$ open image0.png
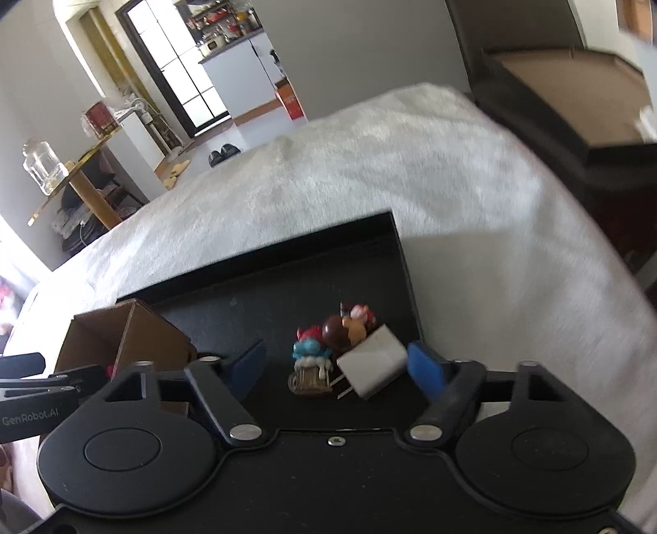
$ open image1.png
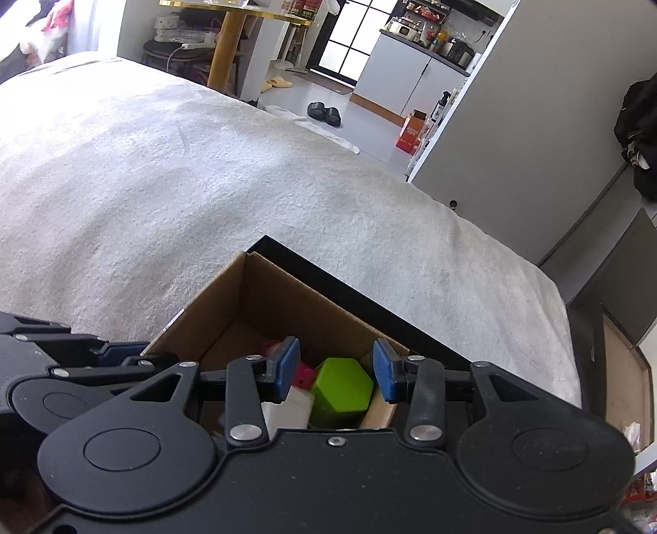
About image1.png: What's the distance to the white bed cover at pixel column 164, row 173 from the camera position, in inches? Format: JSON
{"estimate_in": 15.5}
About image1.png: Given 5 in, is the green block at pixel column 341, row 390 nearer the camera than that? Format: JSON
{"estimate": false}
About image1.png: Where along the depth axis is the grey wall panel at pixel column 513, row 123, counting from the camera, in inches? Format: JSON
{"estimate_in": 45.3}
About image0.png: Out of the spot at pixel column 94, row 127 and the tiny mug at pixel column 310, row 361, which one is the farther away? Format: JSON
{"estimate": "spot at pixel column 94, row 127"}
